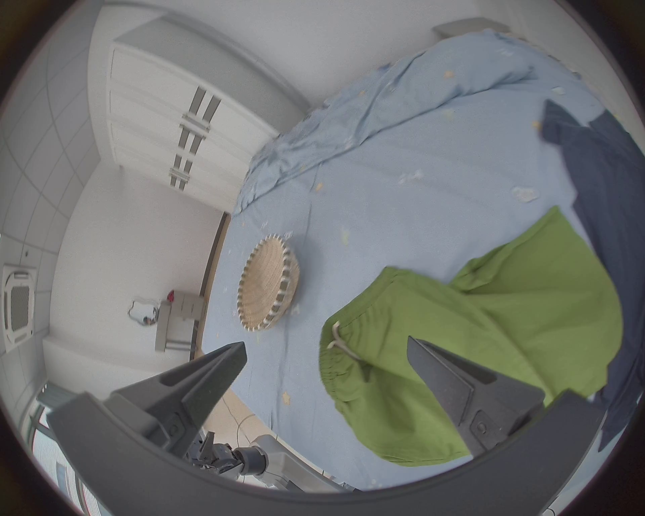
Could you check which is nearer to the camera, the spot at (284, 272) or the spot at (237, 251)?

the spot at (284, 272)

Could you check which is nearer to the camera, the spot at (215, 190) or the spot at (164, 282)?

the spot at (215, 190)

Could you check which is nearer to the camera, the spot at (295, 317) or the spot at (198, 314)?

the spot at (295, 317)

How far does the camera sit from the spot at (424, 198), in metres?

about 0.302m

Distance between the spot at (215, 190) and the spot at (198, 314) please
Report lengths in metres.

about 2.041m

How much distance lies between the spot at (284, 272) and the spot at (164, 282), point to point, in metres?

about 2.873m

